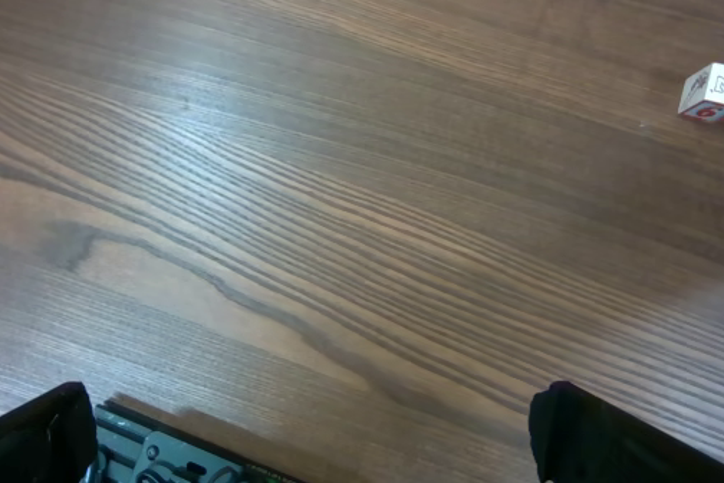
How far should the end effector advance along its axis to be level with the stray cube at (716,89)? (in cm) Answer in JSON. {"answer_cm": 29.0}
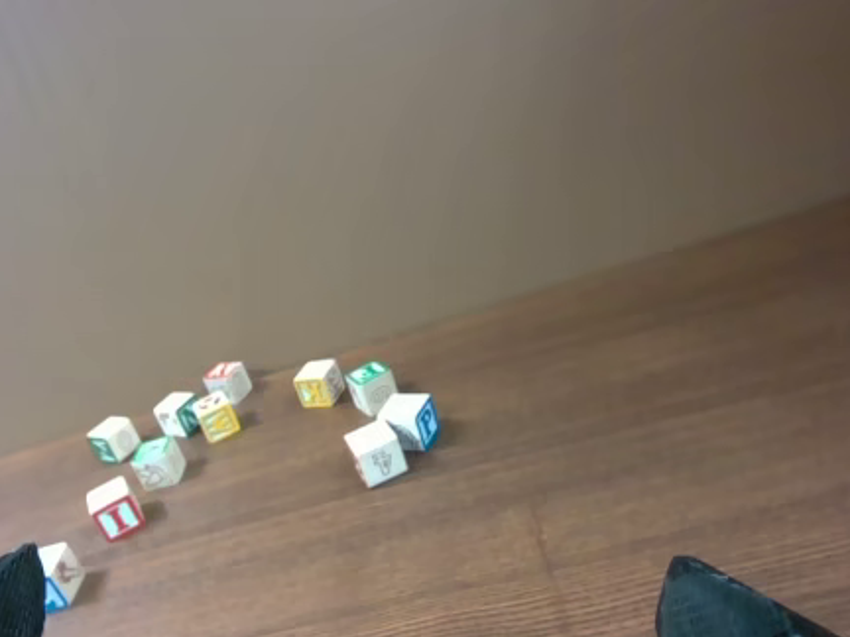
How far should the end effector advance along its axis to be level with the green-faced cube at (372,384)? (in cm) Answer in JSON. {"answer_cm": 37.5}
